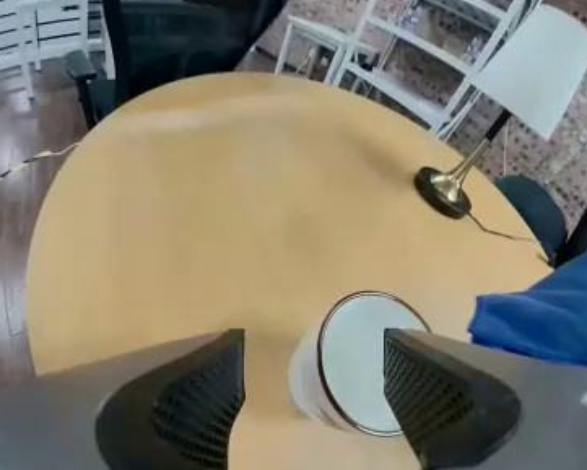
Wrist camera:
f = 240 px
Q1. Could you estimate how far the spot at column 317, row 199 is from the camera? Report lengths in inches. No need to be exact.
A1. I'd say 13 in.

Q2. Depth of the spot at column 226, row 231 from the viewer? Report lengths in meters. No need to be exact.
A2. It's 0.25 m away.

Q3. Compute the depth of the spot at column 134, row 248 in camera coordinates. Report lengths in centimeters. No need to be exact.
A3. I'd say 21 cm.

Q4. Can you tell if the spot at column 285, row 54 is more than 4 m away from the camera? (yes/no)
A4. No

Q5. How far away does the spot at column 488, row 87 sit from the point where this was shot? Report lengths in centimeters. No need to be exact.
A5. Close to 26 cm.

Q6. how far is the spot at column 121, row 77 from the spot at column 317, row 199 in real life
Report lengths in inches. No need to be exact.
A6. It comes to 26 in.

